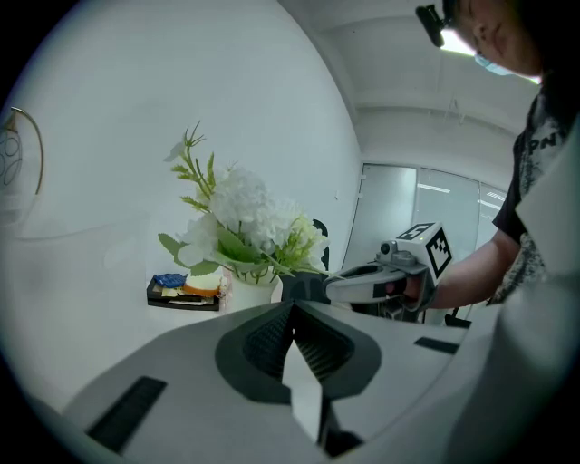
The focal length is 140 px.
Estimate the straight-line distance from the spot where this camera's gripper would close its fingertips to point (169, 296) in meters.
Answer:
0.361

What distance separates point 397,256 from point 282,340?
18.3 centimetres

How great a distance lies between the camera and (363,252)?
2061 mm

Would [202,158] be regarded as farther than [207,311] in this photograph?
Yes

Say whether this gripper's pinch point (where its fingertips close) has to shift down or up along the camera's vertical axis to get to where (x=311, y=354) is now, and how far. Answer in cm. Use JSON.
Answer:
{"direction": "down", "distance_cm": 3.3}

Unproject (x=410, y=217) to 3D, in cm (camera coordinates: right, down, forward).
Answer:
(180.6, -23.2, 166.5)

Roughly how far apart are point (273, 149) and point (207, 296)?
2.174 feet

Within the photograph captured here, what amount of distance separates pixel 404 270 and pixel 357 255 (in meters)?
2.215

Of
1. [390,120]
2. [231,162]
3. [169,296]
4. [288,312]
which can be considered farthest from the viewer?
[390,120]

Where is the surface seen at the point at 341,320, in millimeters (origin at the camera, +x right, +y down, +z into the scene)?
(31, 54, 72)

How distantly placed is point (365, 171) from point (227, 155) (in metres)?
2.284

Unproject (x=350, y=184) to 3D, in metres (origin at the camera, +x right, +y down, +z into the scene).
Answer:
(0.797, -0.646, 1.697)

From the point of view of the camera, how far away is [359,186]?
2055 millimetres

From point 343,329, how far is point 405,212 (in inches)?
94.52

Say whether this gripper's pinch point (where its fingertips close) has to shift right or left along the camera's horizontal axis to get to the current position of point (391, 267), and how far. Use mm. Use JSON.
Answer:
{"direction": "right", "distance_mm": 135}

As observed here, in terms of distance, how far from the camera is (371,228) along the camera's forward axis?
6.557 feet

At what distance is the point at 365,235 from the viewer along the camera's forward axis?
2.045m

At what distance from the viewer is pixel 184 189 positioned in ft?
1.182

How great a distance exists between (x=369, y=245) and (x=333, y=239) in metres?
0.884

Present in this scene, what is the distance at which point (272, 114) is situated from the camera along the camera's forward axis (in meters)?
0.535

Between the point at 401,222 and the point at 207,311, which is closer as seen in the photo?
the point at 207,311

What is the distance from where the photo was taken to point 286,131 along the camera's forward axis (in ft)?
2.100

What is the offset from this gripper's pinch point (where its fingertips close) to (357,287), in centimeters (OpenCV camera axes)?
(7.3, 1.4, 4.1)

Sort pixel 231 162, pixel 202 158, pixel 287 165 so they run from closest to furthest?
1. pixel 202 158
2. pixel 231 162
3. pixel 287 165

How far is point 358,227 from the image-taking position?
2102mm

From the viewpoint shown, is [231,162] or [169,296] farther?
[231,162]

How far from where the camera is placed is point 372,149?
6.045 ft
